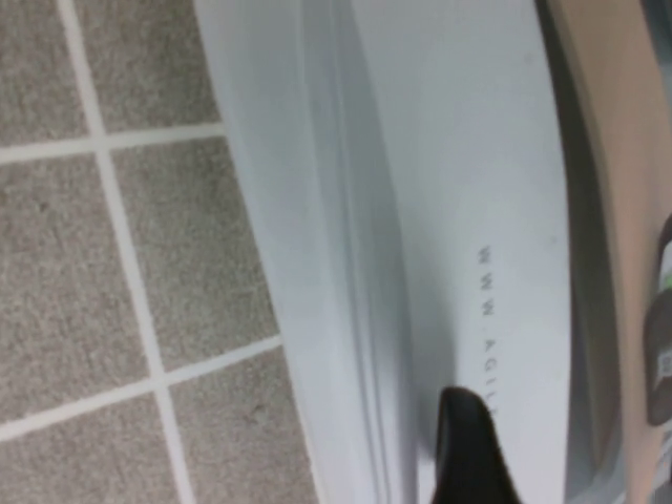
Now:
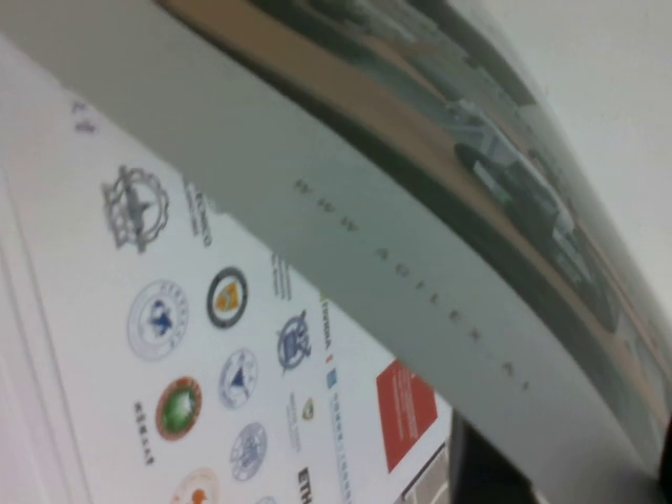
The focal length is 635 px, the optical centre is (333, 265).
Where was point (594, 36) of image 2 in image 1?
out of view
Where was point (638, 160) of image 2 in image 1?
out of view
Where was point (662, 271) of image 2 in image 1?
out of view
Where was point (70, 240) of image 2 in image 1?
[525, 135]
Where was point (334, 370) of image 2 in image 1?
out of view
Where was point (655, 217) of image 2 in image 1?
out of view
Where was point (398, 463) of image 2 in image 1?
out of view
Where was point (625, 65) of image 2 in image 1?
out of view
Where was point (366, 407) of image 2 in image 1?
out of view
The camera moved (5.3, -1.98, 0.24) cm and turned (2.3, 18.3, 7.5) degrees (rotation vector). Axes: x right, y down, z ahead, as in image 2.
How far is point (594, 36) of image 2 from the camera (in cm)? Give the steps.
In image 1: out of view, so can't triangulate
Depth by eye ≈ 32.8 cm
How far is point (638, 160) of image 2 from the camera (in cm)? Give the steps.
In image 1: out of view, so can't triangulate
Depth by eye ≈ 33.3 cm
